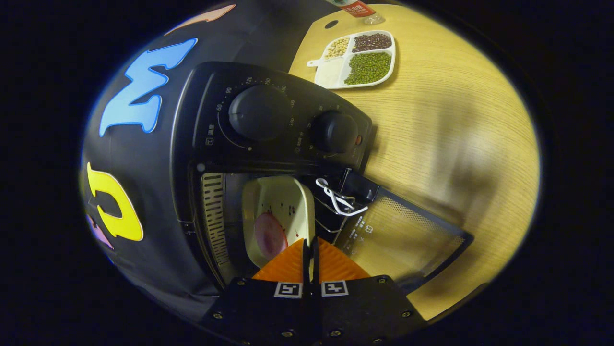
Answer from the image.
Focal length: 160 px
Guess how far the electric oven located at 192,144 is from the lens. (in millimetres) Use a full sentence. From the viewpoint of this photo, the electric oven located at 192,144 is 68 mm away.
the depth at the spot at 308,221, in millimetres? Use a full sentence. In this image, the depth of the spot at 308,221 is roughly 129 mm.
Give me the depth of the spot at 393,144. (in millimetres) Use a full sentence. The spot at 393,144 sits 149 mm from the camera.
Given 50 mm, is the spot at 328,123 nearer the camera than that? nope
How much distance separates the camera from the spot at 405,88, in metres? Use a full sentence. The z-distance from the camera to the spot at 405,88 is 0.123 m.
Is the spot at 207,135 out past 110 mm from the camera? nope
